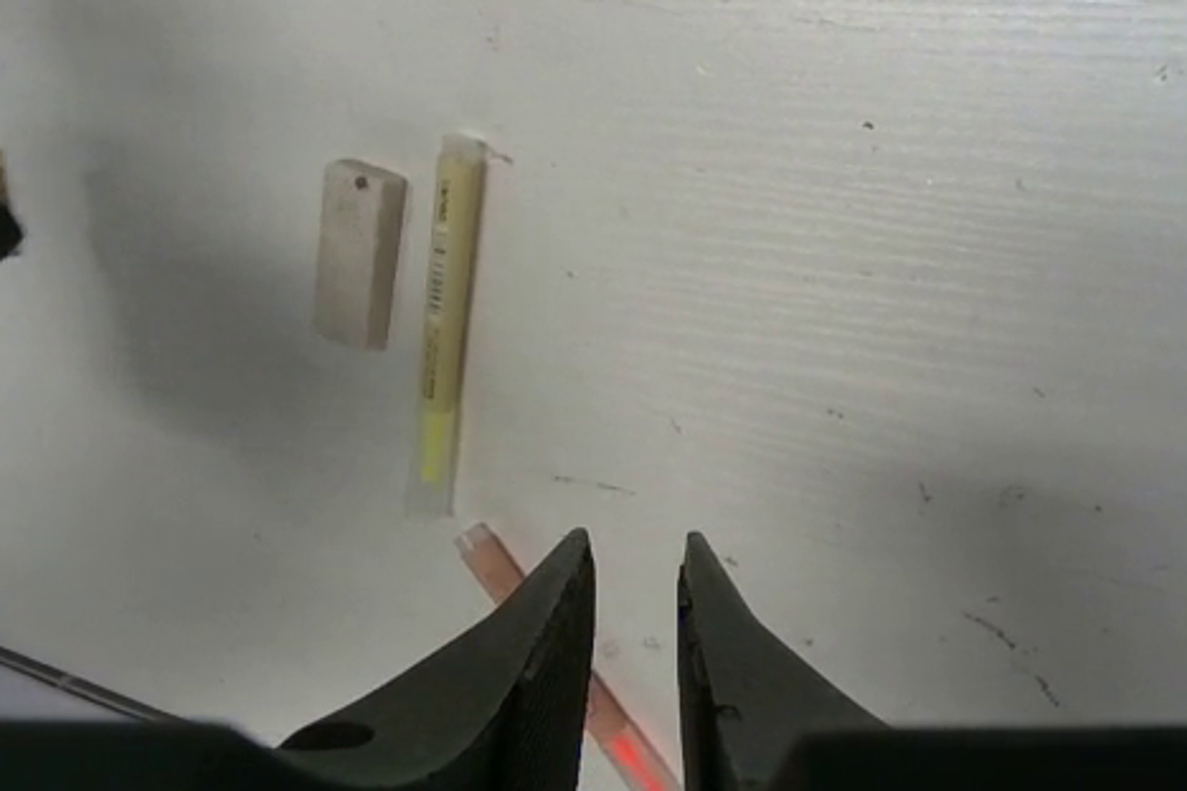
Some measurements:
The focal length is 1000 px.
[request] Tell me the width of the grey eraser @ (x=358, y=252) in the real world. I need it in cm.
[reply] It's about 2.4 cm across.
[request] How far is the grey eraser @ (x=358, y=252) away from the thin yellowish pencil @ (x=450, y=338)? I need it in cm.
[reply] approx 3.7 cm
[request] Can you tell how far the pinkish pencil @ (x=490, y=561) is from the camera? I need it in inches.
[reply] Estimated at 12.5 in.
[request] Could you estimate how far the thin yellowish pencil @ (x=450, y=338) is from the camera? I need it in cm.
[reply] Estimated at 29.0 cm.
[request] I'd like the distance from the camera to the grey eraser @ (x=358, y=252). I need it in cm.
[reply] Looks like 29.0 cm.
